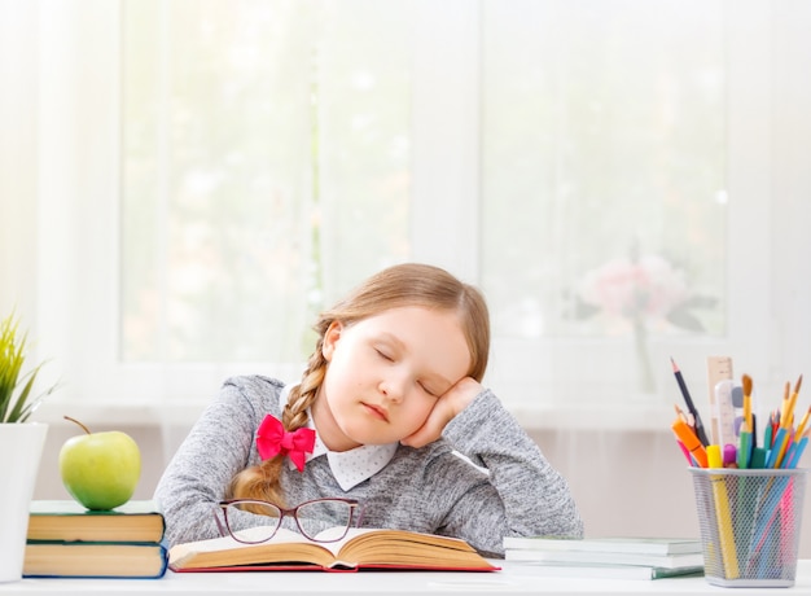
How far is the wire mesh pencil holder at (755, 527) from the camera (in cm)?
188.2
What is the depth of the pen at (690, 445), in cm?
192.9
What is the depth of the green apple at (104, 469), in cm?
193.8
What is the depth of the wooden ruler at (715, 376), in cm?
194.9
